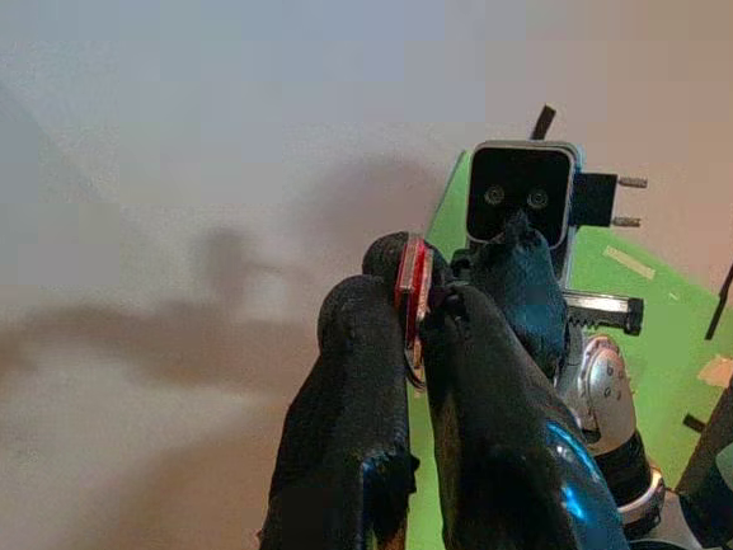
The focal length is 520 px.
camera to pixel 403,333 distance pls
About 8.6 centimetres
Q: distance between pixel 637,320 and pixel 403,333?
About 16.4 centimetres
the depth at pixel 463,41?
About 46.7 centimetres
What's the distance to pixel 323,235 from the camera position?
About 45.6 centimetres
For this image, is pixel 285,34 less than 80 centimetres away from the camera?
Yes
What is the depth value of pixel 122,45?
About 35.0 centimetres
